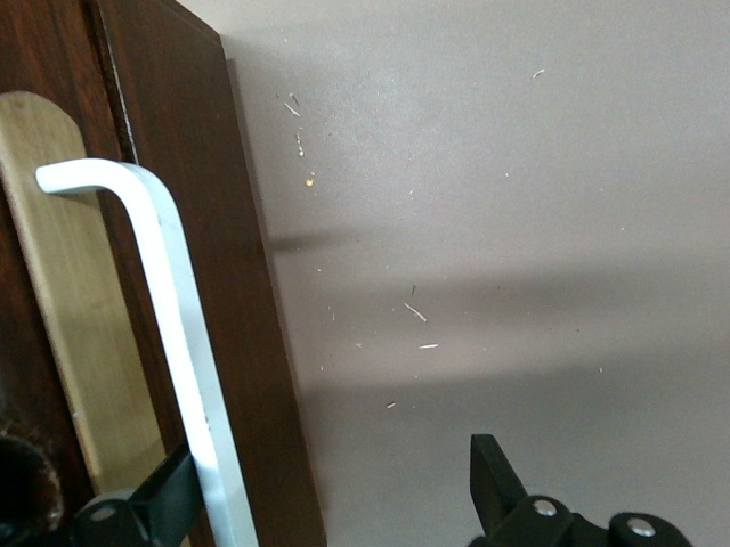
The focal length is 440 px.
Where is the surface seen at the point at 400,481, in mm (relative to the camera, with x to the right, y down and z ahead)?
(22, 136, 295)

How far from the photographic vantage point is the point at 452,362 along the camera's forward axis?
275 mm

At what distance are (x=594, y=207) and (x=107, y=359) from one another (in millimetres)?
245

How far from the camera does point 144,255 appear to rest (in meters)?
0.119

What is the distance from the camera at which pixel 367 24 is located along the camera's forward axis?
0.248 meters

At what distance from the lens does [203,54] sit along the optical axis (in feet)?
0.762

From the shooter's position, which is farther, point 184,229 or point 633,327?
point 633,327

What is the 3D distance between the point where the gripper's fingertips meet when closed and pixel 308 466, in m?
0.148

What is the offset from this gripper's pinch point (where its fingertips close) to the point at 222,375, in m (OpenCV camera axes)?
(-0.055, -0.018, 0.035)

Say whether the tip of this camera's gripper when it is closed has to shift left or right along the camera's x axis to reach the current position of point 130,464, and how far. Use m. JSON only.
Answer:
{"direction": "left", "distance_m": 0.062}

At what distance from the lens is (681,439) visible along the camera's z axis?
26.3 cm

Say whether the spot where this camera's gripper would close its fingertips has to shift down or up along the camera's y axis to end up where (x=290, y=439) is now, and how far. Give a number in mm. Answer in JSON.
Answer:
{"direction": "down", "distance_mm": 36}

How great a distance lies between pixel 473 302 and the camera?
267 mm

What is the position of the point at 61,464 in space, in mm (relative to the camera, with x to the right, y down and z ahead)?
(-81, 49, 116)

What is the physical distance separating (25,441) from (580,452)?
0.922 ft

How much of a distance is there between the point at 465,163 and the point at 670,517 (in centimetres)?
25.3

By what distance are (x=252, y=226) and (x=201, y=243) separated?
0.067 meters

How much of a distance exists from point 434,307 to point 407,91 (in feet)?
0.416

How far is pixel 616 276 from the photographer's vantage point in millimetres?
252

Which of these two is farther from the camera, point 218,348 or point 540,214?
point 540,214

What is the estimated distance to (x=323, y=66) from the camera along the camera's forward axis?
0.256 metres

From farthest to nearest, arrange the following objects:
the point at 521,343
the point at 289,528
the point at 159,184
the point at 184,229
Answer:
the point at 521,343 → the point at 289,528 → the point at 184,229 → the point at 159,184

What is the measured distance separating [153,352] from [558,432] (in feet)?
0.782

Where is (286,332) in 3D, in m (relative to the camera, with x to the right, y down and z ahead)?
(-0.053, 0.035, 0.287)

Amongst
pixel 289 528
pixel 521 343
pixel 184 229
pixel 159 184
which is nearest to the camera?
pixel 159 184

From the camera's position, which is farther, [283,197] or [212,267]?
[283,197]

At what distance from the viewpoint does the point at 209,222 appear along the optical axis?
0.210 meters
